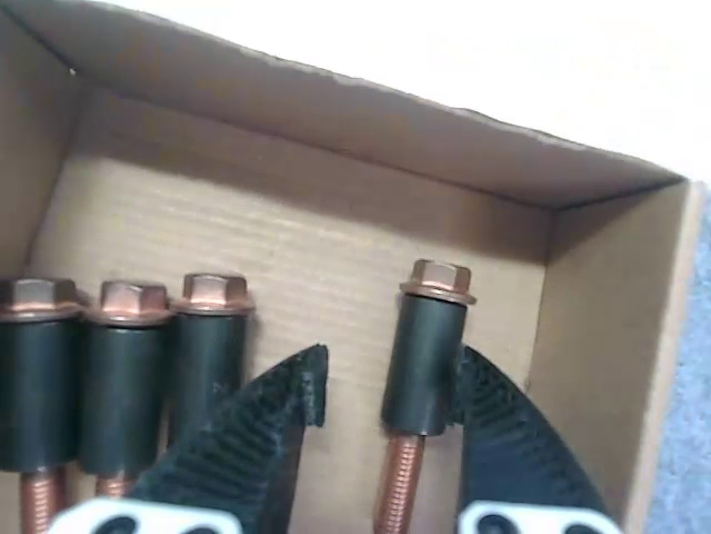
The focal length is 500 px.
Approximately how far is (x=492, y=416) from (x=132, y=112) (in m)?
0.120

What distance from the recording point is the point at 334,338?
14.3 cm

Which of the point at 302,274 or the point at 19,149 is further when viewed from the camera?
the point at 302,274

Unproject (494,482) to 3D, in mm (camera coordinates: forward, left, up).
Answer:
(85, -21, -36)

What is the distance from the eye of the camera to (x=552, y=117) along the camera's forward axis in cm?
10.5

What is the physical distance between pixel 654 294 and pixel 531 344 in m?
0.048

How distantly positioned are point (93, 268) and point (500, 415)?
0.109m

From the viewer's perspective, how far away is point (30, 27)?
0.336 ft

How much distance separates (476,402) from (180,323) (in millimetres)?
72

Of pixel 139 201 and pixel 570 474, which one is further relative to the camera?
pixel 139 201

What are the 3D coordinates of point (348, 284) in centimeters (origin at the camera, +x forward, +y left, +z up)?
(14.4, 0.6, -0.5)

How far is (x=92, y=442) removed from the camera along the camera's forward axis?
119 mm

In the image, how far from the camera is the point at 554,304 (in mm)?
146

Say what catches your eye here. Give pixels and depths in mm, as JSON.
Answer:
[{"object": "cardboard box", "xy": [332, 210], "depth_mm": 144}]

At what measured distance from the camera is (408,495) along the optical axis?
13.6 centimetres

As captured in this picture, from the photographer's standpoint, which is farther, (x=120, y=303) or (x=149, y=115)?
(x=149, y=115)

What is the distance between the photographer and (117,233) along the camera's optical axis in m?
0.136

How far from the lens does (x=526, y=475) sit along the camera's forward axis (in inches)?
3.42
